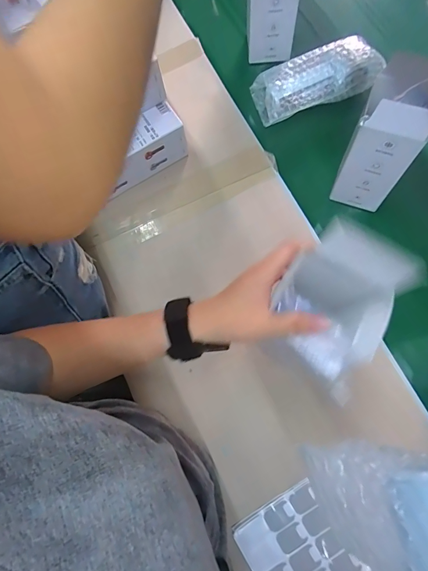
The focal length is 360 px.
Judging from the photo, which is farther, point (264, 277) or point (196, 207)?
point (196, 207)

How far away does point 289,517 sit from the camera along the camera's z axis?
0.436 meters

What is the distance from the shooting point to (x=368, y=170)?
17.88 inches

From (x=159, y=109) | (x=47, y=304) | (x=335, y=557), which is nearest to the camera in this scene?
(x=47, y=304)

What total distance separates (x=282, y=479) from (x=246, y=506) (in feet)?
0.185

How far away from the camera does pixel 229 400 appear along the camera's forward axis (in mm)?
530

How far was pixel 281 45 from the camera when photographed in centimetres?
60.5

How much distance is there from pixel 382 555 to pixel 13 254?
0.345m

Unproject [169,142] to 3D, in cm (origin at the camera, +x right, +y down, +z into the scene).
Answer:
(-6.6, -21.3, 53.1)

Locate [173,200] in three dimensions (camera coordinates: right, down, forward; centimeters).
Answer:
(-6.5, -13.3, 56.3)

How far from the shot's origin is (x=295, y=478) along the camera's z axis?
1.492 feet

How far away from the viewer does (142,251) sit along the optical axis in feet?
1.807

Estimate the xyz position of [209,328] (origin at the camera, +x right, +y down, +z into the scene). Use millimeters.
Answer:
(-4, 36, 305)

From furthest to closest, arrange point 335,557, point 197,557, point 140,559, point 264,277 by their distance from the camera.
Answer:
point 335,557
point 264,277
point 197,557
point 140,559

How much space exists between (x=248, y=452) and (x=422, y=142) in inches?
17.31

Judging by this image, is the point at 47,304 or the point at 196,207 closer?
the point at 47,304

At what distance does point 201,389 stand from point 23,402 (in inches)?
14.79

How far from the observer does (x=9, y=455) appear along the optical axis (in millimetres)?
165

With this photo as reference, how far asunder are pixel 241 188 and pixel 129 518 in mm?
473

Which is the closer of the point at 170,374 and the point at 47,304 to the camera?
the point at 47,304

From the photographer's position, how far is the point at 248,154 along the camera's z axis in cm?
57.7

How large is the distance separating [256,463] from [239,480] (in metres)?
0.030

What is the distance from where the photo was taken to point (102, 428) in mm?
202
